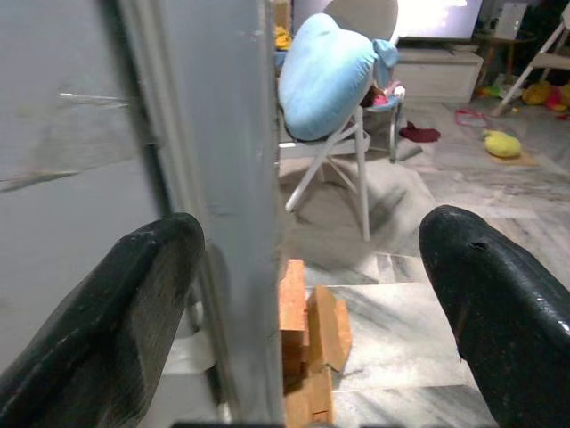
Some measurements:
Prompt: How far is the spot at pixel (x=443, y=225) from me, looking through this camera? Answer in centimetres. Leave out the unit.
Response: 8.9

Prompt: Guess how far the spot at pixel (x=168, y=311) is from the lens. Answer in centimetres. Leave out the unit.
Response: 7.9

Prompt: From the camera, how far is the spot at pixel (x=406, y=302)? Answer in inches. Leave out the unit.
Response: 40.5

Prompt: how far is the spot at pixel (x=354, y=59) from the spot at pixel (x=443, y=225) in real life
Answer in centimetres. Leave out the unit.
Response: 83.4

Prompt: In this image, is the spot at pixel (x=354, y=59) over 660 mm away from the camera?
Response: Yes.

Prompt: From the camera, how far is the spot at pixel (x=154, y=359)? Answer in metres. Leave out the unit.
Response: 0.073

